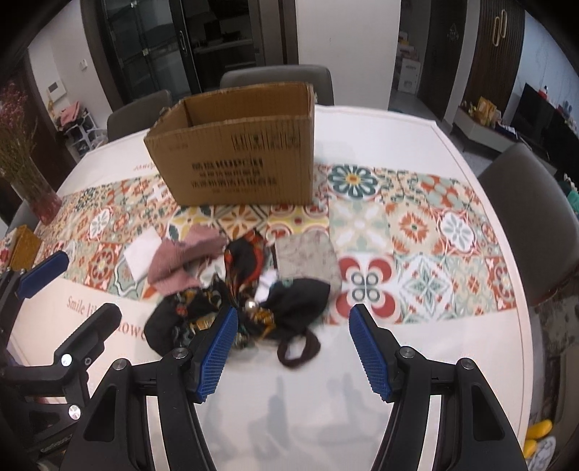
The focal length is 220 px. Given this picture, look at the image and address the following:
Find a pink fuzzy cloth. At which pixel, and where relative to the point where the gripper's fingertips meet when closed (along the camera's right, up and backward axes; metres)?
(181,260), offset (-0.144, 0.023, -0.131)

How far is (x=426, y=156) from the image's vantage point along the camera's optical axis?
41.2 centimetres

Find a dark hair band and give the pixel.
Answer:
[299,349]

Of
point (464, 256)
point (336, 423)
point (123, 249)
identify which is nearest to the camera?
point (336, 423)

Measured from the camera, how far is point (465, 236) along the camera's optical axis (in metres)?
0.297

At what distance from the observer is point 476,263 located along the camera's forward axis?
0.885ft

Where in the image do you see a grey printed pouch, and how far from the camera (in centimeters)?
[307, 256], 27.4 centimeters

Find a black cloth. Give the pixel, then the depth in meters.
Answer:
(301, 301), 0.224 meters

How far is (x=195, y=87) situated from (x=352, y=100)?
1106 mm

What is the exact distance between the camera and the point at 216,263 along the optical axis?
297 millimetres

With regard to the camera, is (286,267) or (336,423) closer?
(336,423)

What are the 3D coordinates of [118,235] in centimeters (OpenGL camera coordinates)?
(-34.1, 2.7, -33.9)

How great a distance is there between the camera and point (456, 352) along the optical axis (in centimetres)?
20.9

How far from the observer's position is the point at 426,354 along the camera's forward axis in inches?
8.46

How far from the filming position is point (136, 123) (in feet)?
1.981

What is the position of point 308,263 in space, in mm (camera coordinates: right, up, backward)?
(19, -17, -268)

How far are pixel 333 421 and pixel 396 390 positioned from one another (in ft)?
0.615

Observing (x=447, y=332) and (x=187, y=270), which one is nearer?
(x=447, y=332)

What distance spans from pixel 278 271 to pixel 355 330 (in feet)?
0.561

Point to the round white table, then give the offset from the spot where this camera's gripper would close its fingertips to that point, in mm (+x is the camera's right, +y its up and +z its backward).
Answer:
[464,341], offset (229, -86, -85)

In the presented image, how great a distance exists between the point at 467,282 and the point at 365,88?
1363mm

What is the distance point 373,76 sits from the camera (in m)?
0.998

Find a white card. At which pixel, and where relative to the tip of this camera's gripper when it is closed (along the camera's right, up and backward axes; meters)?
(142, 254), offset (-0.247, 0.029, -0.175)
